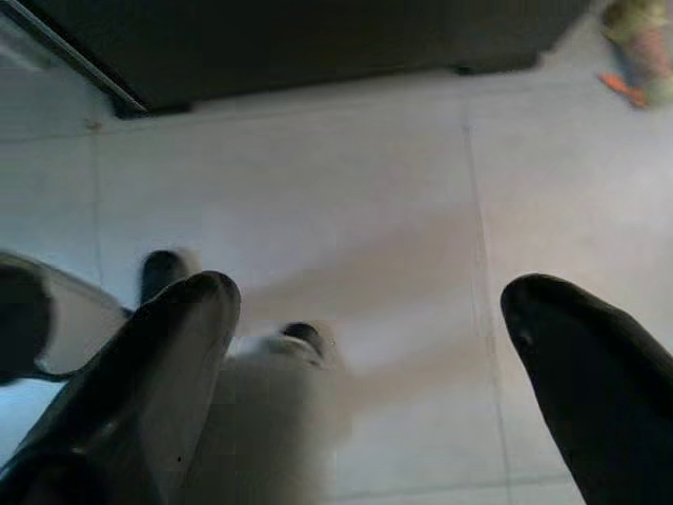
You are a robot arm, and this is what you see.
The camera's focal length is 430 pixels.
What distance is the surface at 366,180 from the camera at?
The surface at 366,180 appears at a camera distance of 615 millimeters.
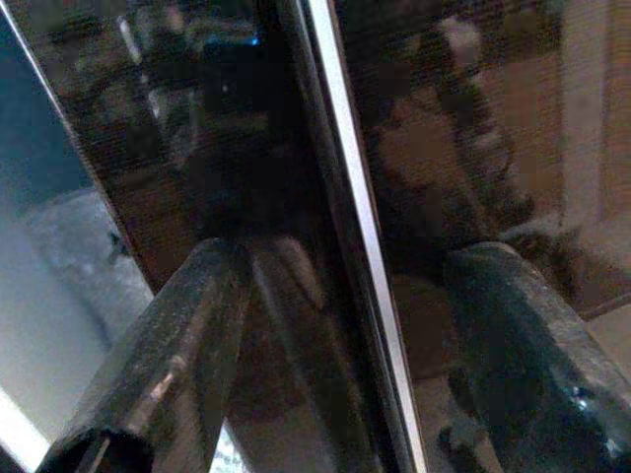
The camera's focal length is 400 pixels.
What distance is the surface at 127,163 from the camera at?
The surface at 127,163 appears at a camera distance of 84 millimeters.
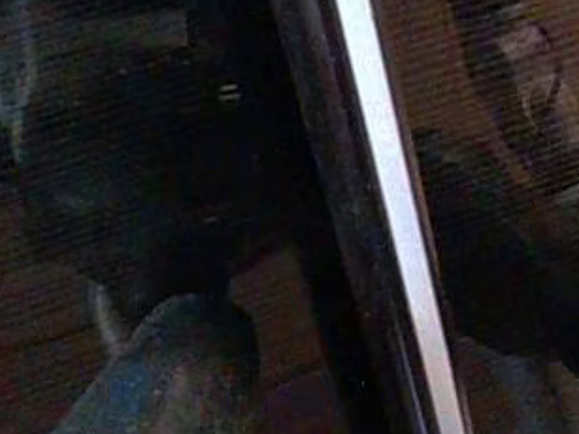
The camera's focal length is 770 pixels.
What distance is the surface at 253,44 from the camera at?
The surface at 253,44 appears at a camera distance of 85 millimeters.
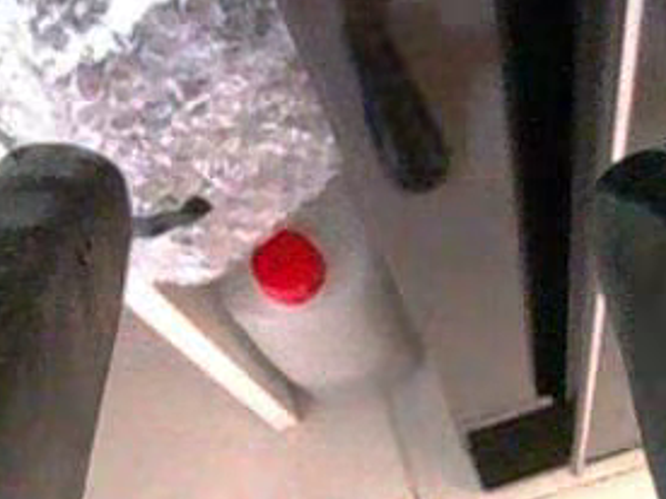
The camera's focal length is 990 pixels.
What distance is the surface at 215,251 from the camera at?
The surface at 215,251 appears at a camera distance of 363 millimeters.
